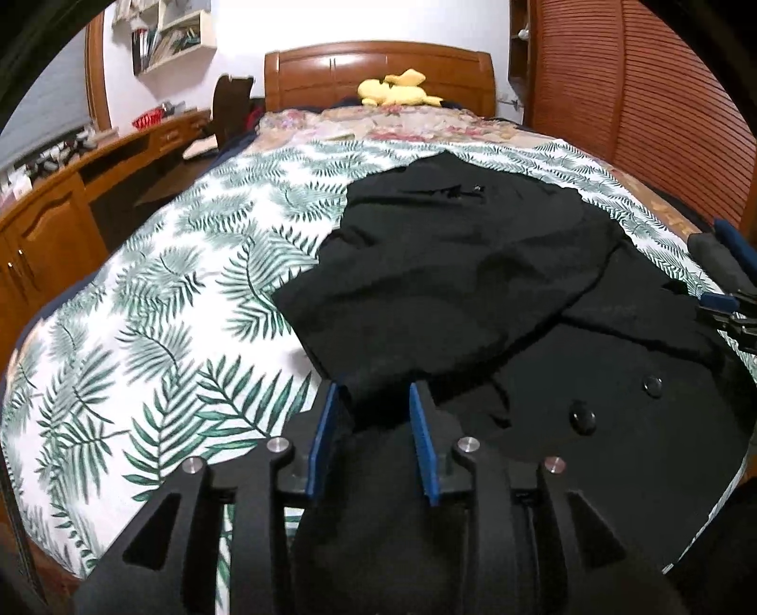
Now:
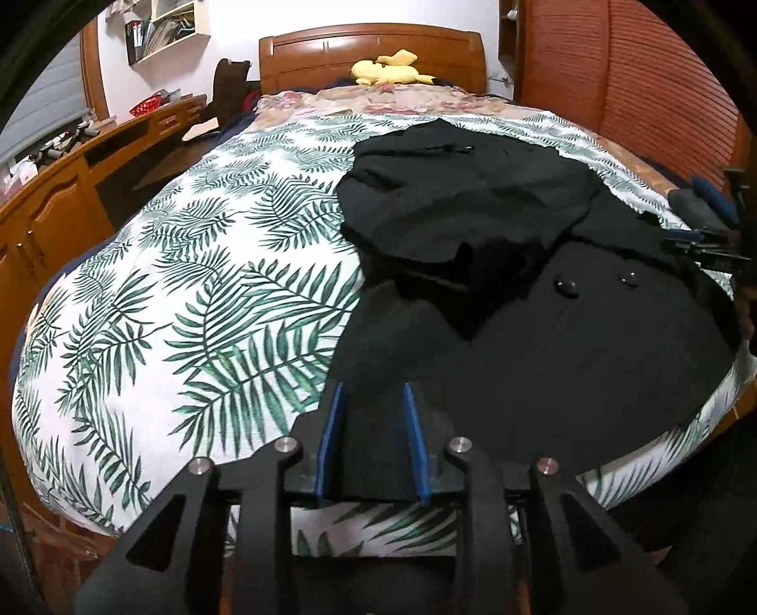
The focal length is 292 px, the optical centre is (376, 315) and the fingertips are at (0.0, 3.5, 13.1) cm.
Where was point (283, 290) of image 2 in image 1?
[238, 418]
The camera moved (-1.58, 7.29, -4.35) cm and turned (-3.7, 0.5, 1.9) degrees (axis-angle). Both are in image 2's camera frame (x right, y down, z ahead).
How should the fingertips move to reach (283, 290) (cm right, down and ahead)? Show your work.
In image 1: (238, 418)
Lens distortion: too large to triangulate
Depth ≈ 20.6 cm
Right of the camera ≈ -6.8 cm
Down from the camera ≈ -1.8 cm
Offset = (right, down, depth) − fingertips = (-6.8, -1.8, 20.6) − (0.0, 3.5, 13.1) = (-6.8, -5.3, 7.5) cm
Is that point where the fingertips would close? no
